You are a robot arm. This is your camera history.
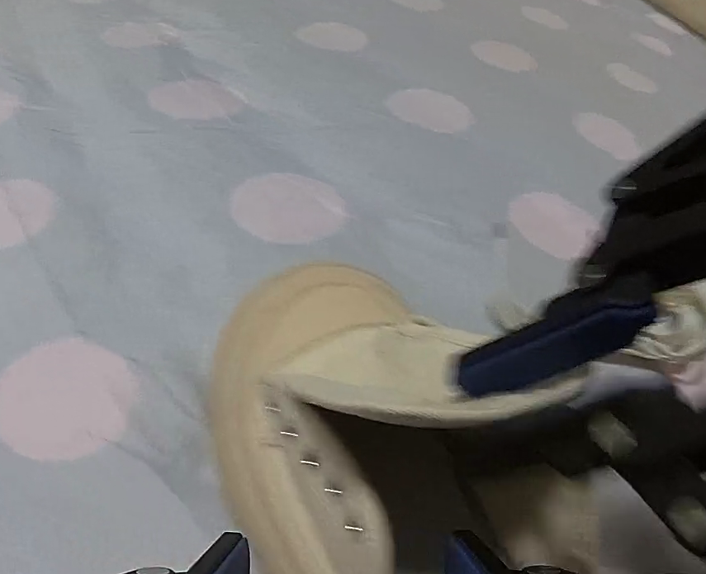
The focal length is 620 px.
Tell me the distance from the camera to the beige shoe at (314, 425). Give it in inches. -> around 8.5 inches
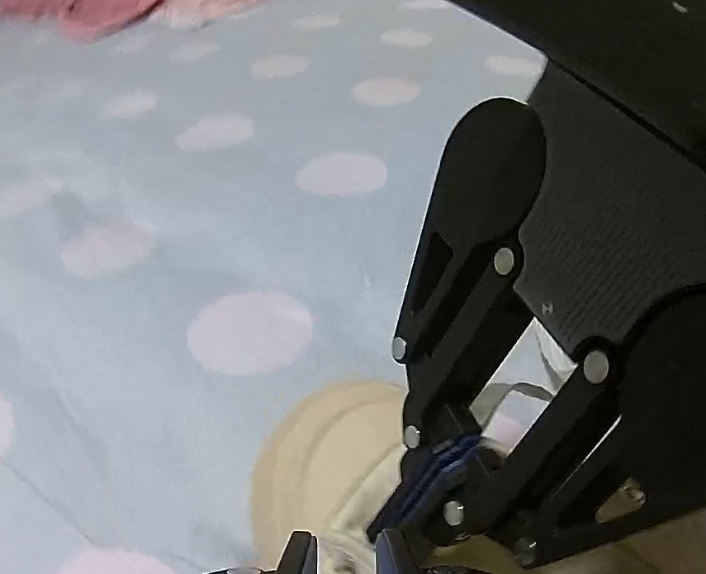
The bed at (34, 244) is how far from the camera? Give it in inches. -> around 17.3 inches
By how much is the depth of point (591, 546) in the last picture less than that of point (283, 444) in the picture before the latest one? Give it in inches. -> 3.7 inches
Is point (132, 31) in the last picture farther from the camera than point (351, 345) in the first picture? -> yes
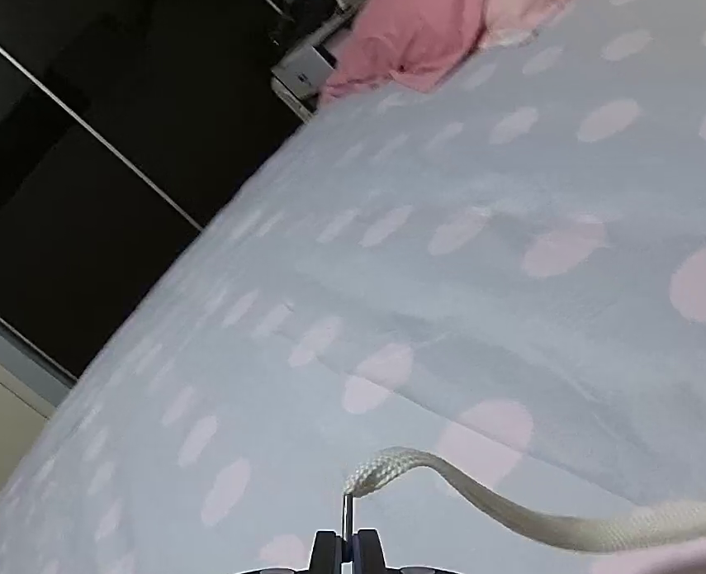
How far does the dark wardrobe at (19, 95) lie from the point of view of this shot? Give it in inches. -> around 81.9 inches
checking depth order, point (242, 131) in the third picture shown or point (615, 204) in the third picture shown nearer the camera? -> point (615, 204) in the third picture shown
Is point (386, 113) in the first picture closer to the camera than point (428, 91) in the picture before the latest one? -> yes
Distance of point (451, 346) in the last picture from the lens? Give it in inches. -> around 18.4 inches
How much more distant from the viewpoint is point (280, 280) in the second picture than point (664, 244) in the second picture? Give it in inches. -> around 10.8 inches
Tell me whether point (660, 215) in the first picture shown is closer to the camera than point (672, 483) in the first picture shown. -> no
